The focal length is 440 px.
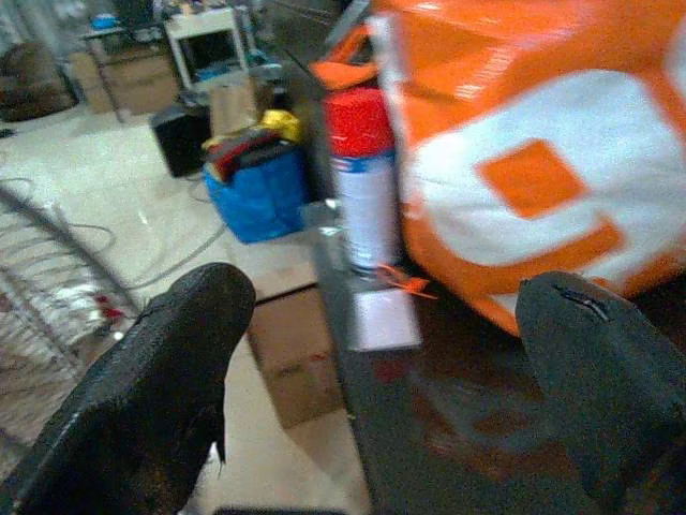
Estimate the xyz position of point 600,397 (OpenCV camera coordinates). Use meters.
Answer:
(0.041, 0.022, 0.070)

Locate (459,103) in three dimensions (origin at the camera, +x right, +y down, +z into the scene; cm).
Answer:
(6.9, -9.5, 26.3)

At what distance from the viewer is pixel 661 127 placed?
0.796 ft

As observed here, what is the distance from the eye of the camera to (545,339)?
0.281 feet

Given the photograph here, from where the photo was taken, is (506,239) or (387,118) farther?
(387,118)

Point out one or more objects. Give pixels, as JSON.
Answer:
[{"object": "small white card", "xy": [385, 318]}, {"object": "blue bin", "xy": [263, 193]}, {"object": "red-capped spray can", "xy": [363, 182]}]

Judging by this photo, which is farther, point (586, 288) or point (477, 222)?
point (477, 222)

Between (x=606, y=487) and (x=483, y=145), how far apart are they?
0.751 ft

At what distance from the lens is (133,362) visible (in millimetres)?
64

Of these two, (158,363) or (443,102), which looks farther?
(443,102)

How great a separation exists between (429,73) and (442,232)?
102 mm

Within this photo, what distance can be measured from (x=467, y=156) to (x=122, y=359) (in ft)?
0.810

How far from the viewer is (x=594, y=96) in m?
0.241

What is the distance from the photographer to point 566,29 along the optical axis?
9.03 inches

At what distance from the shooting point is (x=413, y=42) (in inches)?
10.24

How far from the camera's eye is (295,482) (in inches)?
38.28

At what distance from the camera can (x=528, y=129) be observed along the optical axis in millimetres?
253

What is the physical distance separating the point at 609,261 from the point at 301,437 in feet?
3.082
